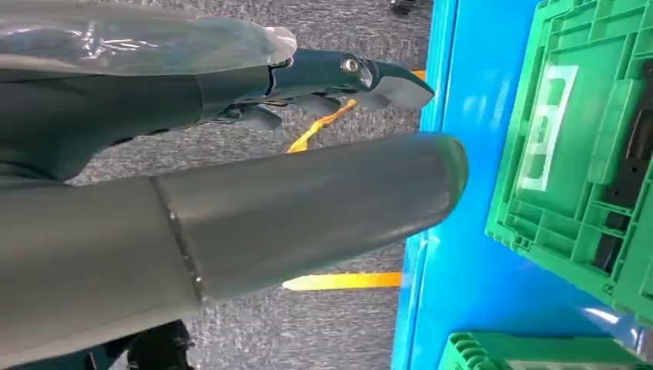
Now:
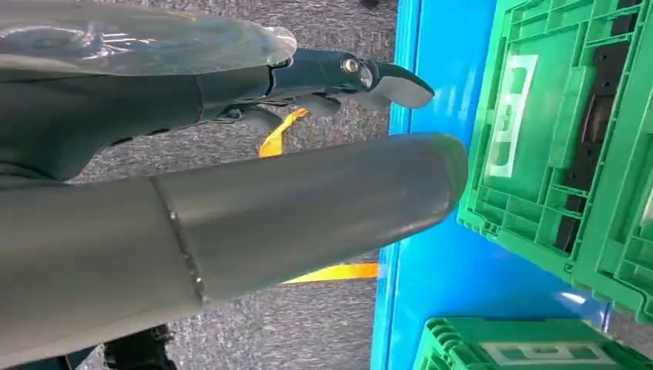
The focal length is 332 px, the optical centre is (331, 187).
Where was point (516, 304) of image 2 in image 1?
[544, 321]
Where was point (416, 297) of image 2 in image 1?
[440, 310]
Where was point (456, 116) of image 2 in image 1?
[487, 127]
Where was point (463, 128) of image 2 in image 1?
[494, 138]
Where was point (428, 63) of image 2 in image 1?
[460, 72]
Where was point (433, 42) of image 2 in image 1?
[466, 51]
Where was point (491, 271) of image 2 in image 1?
[519, 286]
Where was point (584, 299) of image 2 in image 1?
[616, 318]
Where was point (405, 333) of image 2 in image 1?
[427, 346]
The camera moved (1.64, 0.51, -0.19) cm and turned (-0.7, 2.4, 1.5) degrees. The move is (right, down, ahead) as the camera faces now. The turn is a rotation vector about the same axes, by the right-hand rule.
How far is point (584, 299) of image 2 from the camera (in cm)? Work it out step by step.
In image 1: (616, 318)
Lens distortion: small
With the camera's turn undone = (616, 318) rotated by (0.7, -2.4, -1.5) degrees = (595, 302)
Parallax in x = 595 − 584 = 11 px
Pixels from centre = 595 − 331 = 264 px
Depth = (focal length × move right − pixels from centre × move ahead) / parallax = (332 × 1.64 − 264 × (-0.19)) / 11 = (544.48 − (-50.16)) / 11 = 594.64 / 11 = 54.1 cm
